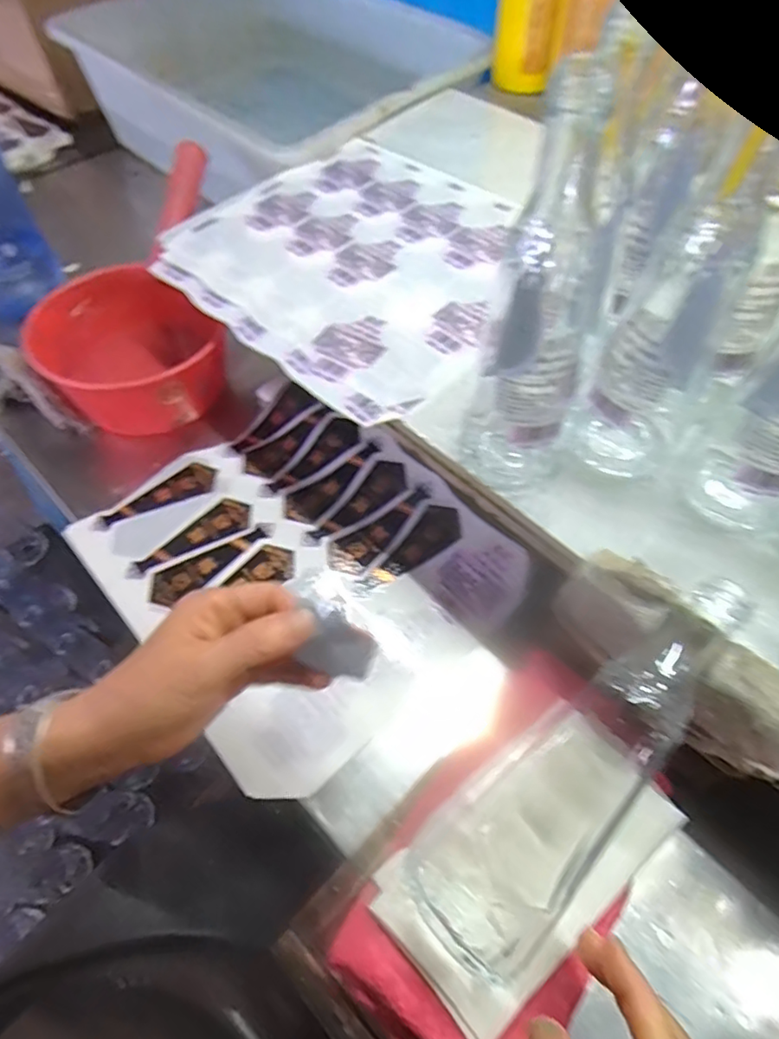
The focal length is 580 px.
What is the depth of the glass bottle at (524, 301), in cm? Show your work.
Edges: (603, 70), (499, 490)
Real size ≈ 22.5 cm
Apparent size = √((603 - 499)² + (490 - 70)²) = 433 px
Depth = focal length × real size / apparent size = 580 × 22.5 / 433 = 30.1 cm
